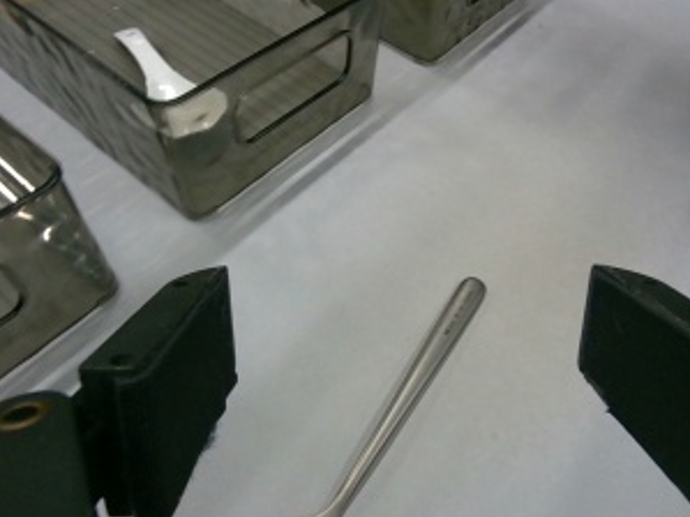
Is the spot at pixel <79, 287> more remote from the camera than the spot at pixel <351, 195>? No
Give me the depth of the spot at pixel <476, 298>. (Unit: cm) No need to be exact. Just the number. 25
Which of the spot at pixel <289, 451> and the spot at pixel <280, 319> is at the greater distance from the camera? spot at pixel <280, 319>
